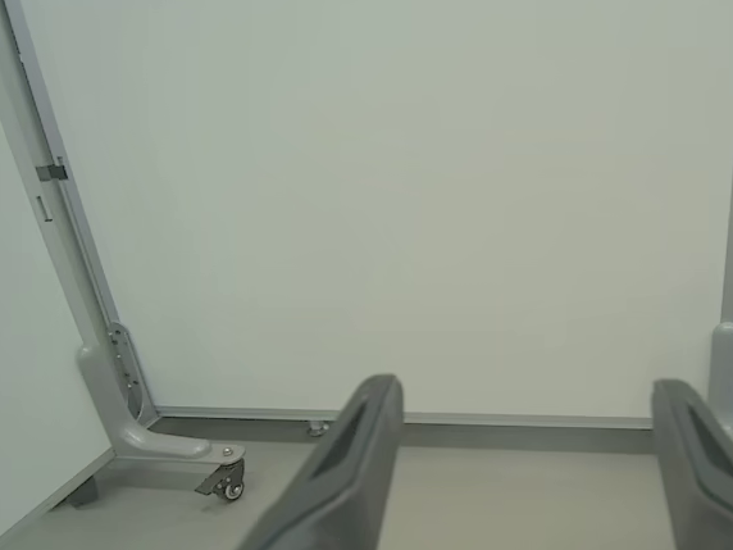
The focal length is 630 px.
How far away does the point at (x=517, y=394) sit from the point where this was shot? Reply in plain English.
The distance from the camera to the point at (x=517, y=394) is 36.7 inches.
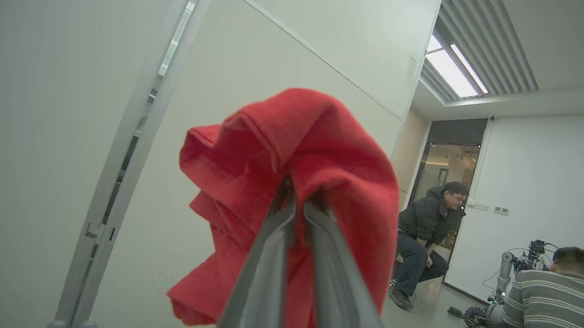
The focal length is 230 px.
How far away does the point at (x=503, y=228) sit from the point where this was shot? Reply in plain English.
The distance from the camera to the point at (x=503, y=228) is 110.6 inches.
